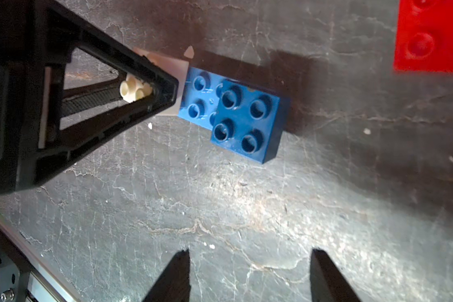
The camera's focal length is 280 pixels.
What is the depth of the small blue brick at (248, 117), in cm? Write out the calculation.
Actual size: about 3.0 cm
Endpoints: (238, 153), (257, 90)
Size in pixels = sqrt((257 - 238)^2 + (153 - 90)^2) = 66 px
Distance from the camera = focal length * actual size / size in pixels = 280 * 3.0 / 66 = 12.7 cm
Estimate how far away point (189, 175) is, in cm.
20.1
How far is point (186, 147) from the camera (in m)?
0.201
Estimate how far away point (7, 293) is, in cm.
29.6
